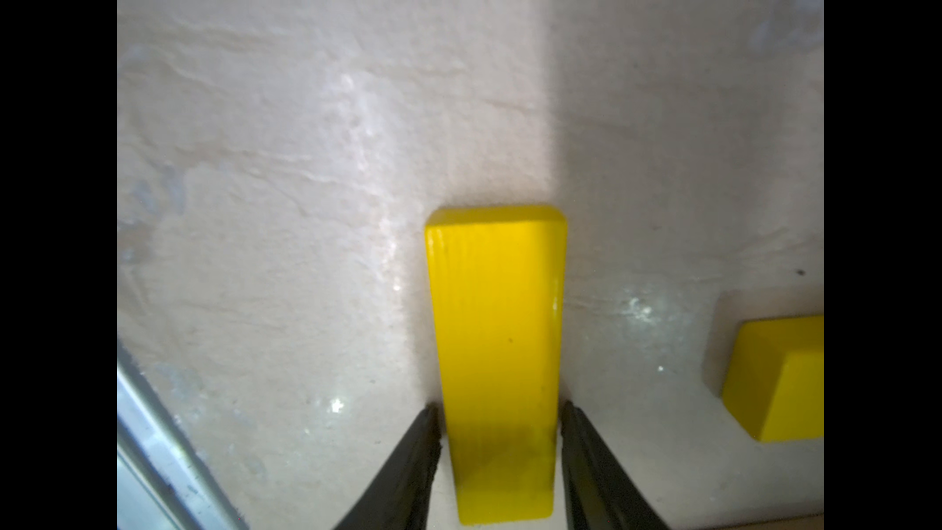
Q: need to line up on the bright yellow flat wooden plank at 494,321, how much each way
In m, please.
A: 0.002 m to the left, 0.044 m up
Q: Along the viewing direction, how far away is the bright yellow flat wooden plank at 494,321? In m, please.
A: Around 0.072 m
